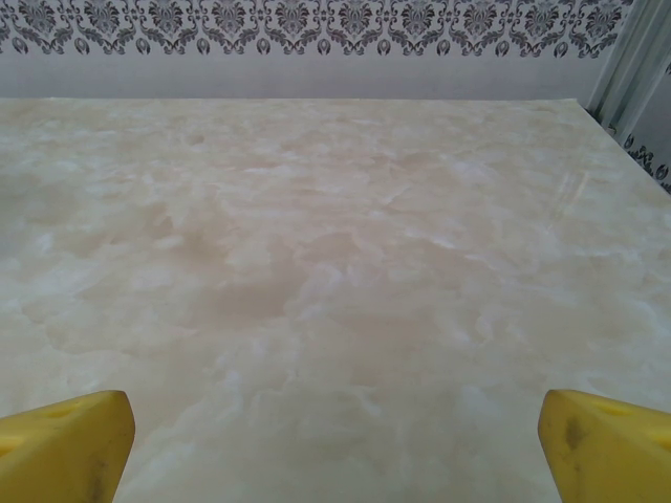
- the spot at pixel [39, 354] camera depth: 20 centimetres.
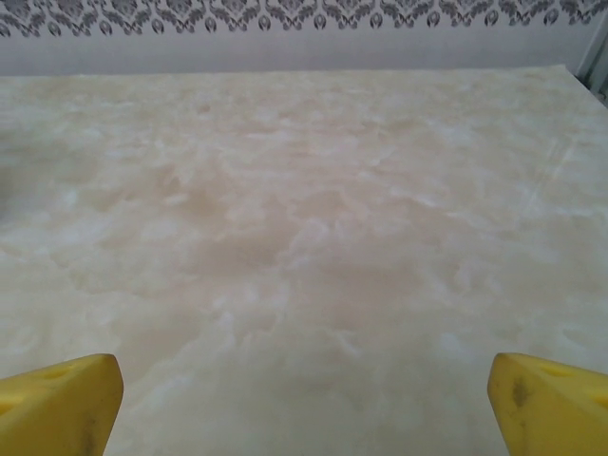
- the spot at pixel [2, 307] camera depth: 21 centimetres.
